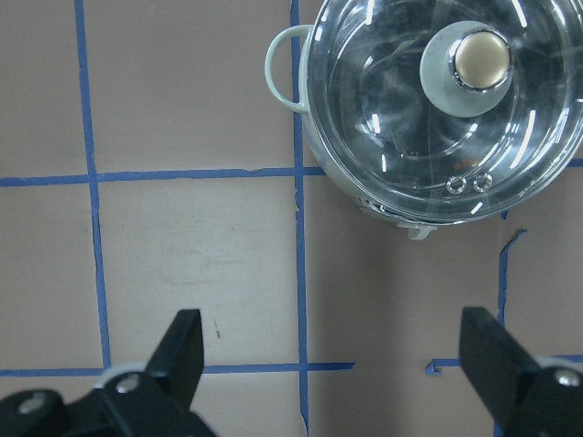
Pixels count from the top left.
Which of pixel (128, 184) and pixel (535, 92) is at the front, depth-wise?
Answer:
That's pixel (535, 92).
closest to cam between pixel (334, 397) and pixel (442, 207)?
Answer:
Closer: pixel (442, 207)
From the camera, how far is pixel (132, 193)?
Answer:
498 mm.
How far off is pixel (442, 207) from pixel (8, 278)?
Answer:
Around 492 mm.
Say how far pixel (128, 184) is from pixel (132, 193).
Answer:
It's about 10 mm.
Camera-to-pixel (8, 278) range?
Answer:
It's roughly 512 mm from the lens.
For this image, determine the depth of pixel (64, 240).
Answer:
Roughly 506 mm from the viewpoint.
